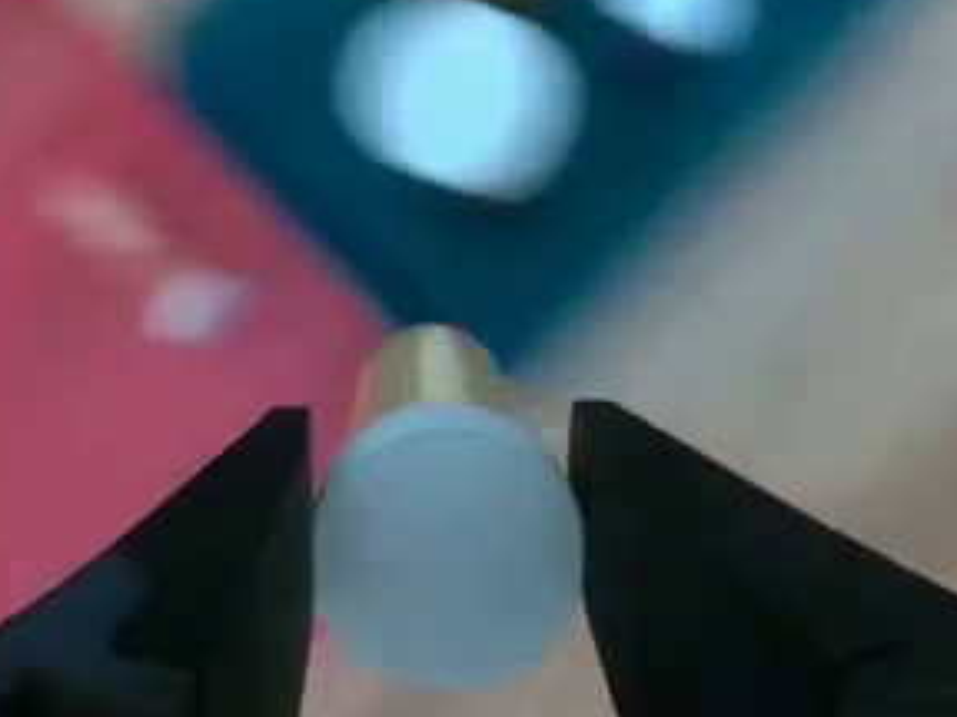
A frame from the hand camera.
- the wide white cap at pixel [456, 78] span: 6.6 centimetres
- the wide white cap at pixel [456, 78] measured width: 4.4 centimetres
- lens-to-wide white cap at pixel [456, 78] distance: 26.0 centimetres
